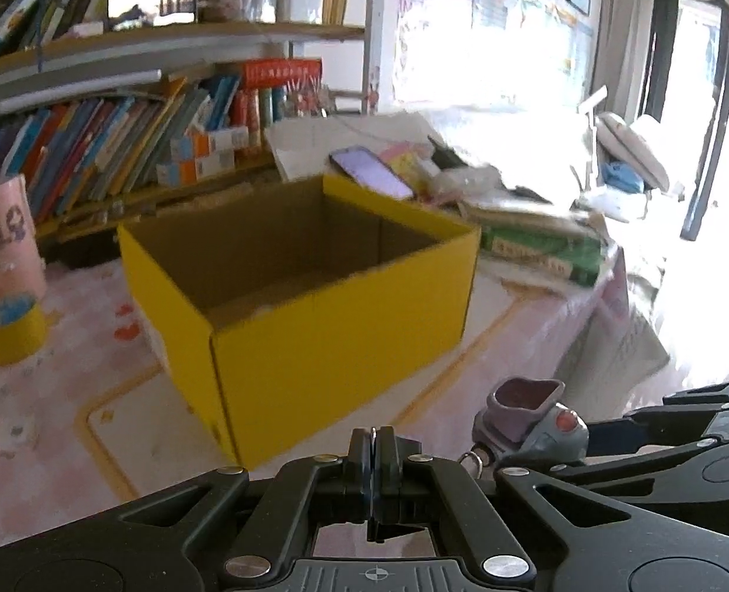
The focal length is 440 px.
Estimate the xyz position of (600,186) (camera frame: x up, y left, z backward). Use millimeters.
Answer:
(652, -1334, -2206)

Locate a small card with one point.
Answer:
(9, 429)

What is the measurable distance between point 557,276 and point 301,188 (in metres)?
0.339

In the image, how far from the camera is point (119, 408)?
315 mm

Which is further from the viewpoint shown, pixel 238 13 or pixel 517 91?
pixel 517 91

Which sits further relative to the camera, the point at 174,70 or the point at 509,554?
the point at 174,70

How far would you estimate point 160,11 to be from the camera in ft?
1.802

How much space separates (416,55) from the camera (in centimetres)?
141.2

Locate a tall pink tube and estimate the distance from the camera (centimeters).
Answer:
(6, 238), 38.8 centimeters

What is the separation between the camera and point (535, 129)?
1.989 metres

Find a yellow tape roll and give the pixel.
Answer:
(12,329)

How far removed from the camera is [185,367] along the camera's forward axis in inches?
11.09

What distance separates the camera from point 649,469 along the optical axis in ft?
0.403

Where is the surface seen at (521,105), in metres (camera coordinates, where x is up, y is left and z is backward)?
(1.017, -0.810, -2.061)

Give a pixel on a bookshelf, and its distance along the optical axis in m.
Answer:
[112,132], 0.630 m

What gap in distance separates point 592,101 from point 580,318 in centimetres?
189.6

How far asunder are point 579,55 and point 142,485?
3.422m

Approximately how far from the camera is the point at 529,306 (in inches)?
18.84

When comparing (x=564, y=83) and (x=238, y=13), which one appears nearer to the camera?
(x=238, y=13)

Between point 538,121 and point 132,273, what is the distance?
2.187 metres

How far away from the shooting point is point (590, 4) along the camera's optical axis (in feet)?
7.822
